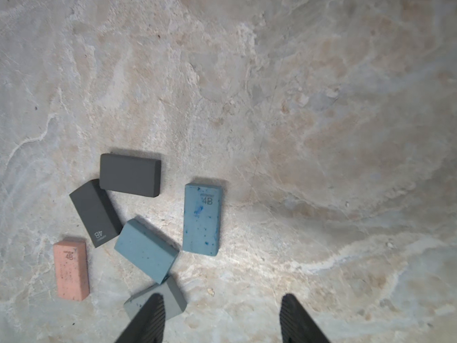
If I'm looking through this camera, how far away is the speckled pink eraser at pixel (69, 252)? A rough figure will do.
roughly 18 centimetres
Please check if the fingers are aligned to the pale blue eraser at pixel (203, 196) within 4 centimetres.
yes
For alignment with the speckled pink eraser at pixel (69, 252), what lateral step should the arm take? A rough figure will do.
left by 12 centimetres
Sideways, where's the grey eraser at pixel (174, 293) compared to the fingertips? A rough figure will do.
left by 4 centimetres
Along the approach axis, how far is the grey eraser at pixel (174, 293) ahead of the jaws? A rough figure will do.
roughly 5 centimetres
What is the forward (approach-axis) distance from the jaw tips to the pale blue eraser at pixel (203, 196)? A rough figure will do.
roughly 7 centimetres
